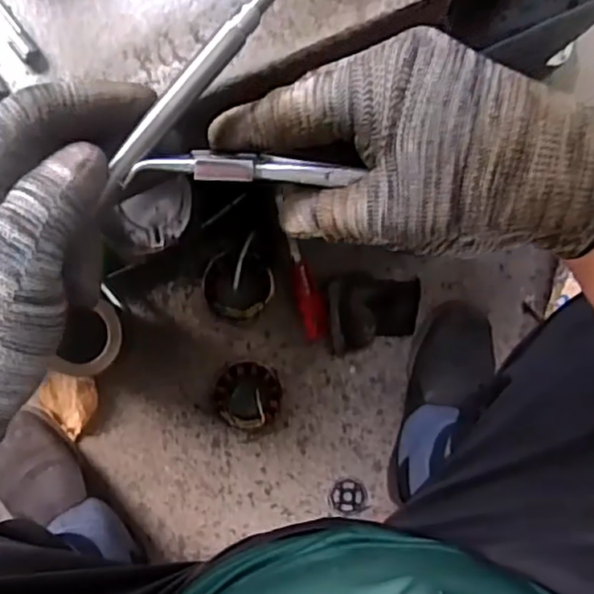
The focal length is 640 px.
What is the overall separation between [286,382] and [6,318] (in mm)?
598

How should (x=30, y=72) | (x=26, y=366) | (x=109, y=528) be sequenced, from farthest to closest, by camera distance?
1. (x=109, y=528)
2. (x=30, y=72)
3. (x=26, y=366)

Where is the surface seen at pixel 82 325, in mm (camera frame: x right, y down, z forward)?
(-221, 32, 644)

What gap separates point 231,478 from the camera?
791mm

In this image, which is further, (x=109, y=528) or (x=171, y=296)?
(x=171, y=296)

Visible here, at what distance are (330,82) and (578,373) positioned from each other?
26.6cm

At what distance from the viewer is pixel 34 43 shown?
0.36 m

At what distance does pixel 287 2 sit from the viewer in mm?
396

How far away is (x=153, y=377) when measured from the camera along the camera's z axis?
0.79 m

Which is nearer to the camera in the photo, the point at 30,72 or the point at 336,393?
the point at 30,72

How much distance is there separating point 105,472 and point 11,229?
59.7 centimetres

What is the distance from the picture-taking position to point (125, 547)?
69.5 centimetres

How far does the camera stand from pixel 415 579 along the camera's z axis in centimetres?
34.2

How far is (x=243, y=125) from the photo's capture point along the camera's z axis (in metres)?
0.29

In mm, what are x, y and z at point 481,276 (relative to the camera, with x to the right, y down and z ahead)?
(234, -19, 852)

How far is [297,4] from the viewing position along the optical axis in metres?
0.40

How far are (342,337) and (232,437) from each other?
18.8cm

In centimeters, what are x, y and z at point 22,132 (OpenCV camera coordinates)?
(-10.6, -6.2, 25.1)

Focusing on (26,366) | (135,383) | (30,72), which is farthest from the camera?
(135,383)

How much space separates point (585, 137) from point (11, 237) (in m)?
0.22

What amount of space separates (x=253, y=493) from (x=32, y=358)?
592mm

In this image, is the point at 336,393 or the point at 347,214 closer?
the point at 347,214

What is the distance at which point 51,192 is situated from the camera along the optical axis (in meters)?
0.24
